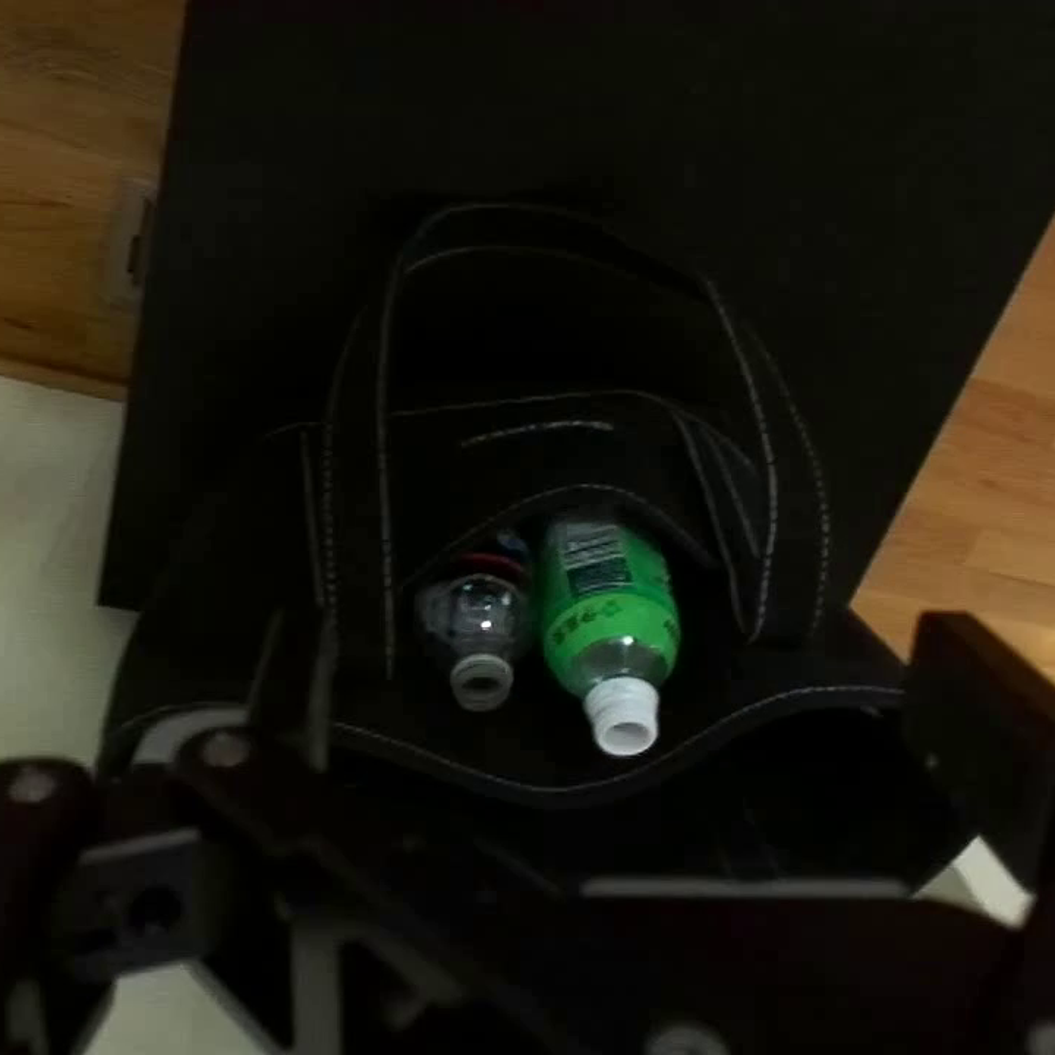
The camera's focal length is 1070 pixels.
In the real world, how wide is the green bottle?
6.4 centimetres
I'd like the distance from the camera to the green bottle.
48.6 centimetres
